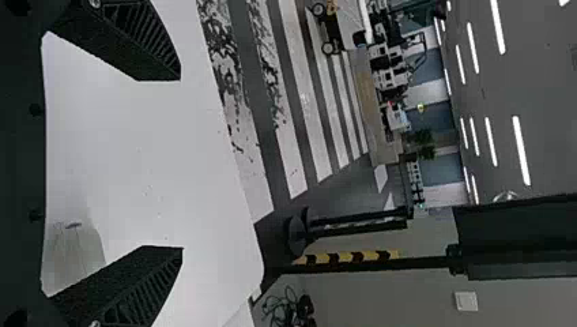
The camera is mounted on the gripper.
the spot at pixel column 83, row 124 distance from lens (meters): 0.3
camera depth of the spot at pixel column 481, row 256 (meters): 1.2
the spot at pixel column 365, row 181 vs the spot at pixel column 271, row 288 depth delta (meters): 3.4
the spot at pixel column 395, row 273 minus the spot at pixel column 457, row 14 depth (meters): -5.9
